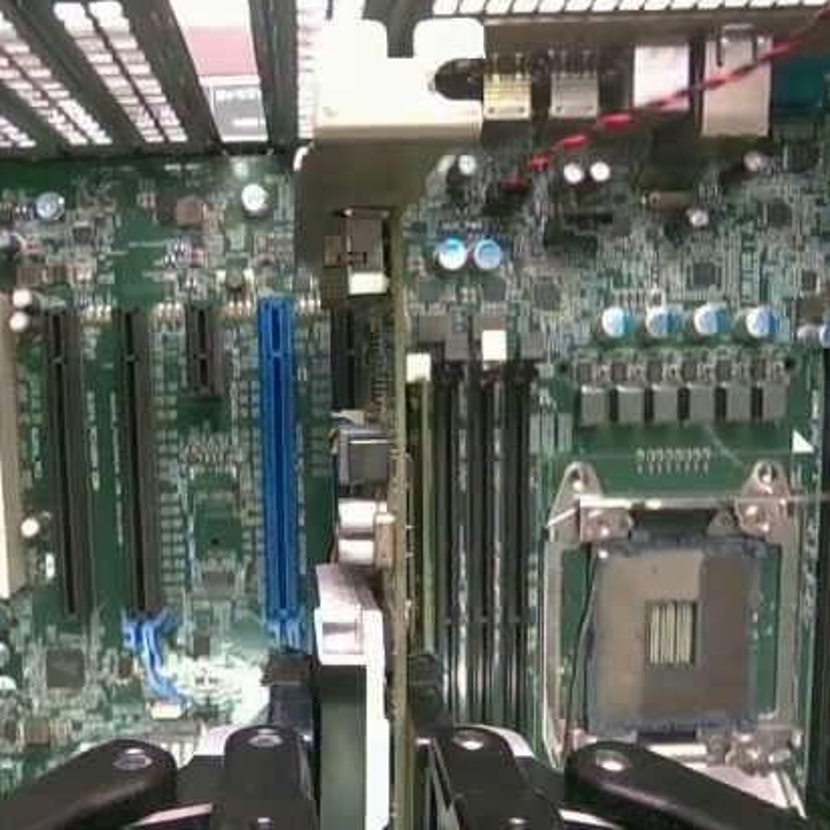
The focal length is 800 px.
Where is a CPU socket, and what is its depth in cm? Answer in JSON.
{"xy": [669, 631], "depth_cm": 23.7}
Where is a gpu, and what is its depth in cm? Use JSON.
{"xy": [347, 722], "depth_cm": 12.7}
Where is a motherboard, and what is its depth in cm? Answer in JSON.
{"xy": [198, 468], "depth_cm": 23.3}
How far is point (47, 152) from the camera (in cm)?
21.9
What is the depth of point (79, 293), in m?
0.23
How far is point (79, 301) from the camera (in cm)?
22.9
